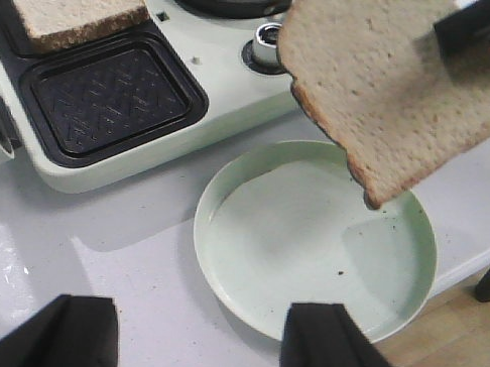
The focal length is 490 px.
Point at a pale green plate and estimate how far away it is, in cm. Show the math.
Location: (286, 232)
Endpoints: (194, 238), (434, 243)
Size in pixels = sqrt((434 - 194)**2 + (243 - 238)**2) = 240 px
Real size ~ 18.2 cm
Depth = focal length * real size / size in pixels = 490 * 18.2 / 240 = 37.2 cm
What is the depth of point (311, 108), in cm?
30.6
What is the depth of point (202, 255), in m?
0.373
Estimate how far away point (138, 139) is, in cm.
38.3
